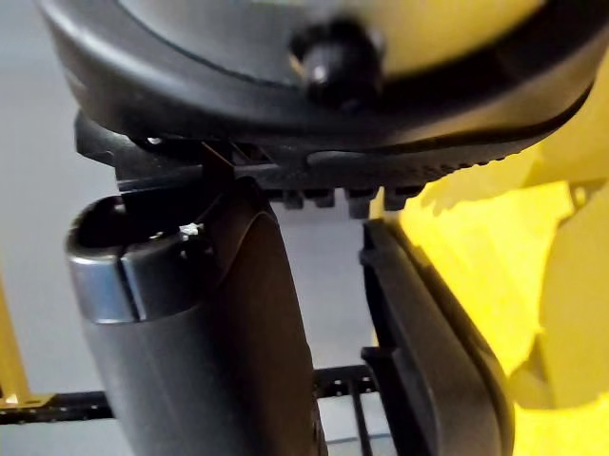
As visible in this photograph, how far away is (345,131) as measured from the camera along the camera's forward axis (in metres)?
0.06

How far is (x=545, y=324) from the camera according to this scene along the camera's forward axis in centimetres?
11.7

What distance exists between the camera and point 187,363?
0.189 ft

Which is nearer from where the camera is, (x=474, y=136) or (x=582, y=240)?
(x=474, y=136)

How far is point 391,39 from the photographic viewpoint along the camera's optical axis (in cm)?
4.6

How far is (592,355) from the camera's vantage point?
3.85 inches

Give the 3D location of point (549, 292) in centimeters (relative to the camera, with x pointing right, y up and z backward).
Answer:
(9.5, -2.4, -11.4)

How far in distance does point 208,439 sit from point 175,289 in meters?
0.04

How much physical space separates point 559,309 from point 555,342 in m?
0.01

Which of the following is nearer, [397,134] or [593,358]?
[397,134]

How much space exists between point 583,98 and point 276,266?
0.275ft

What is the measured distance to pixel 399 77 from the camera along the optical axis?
5.1 centimetres

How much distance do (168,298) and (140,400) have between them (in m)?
0.03

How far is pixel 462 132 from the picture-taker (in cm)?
6.1

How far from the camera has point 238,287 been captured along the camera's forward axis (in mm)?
63

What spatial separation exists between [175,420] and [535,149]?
15.1 cm

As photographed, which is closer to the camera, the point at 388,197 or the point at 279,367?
the point at 279,367

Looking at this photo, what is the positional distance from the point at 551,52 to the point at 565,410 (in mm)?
129

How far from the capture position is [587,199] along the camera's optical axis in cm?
9.7

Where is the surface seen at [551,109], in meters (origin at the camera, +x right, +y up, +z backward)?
(0.051, 0.026, -0.061)

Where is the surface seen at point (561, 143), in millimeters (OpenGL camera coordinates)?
(92, 32, -104)

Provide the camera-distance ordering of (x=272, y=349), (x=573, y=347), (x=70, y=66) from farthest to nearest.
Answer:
(x=573, y=347) > (x=272, y=349) > (x=70, y=66)

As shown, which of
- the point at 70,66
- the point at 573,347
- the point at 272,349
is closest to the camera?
the point at 70,66
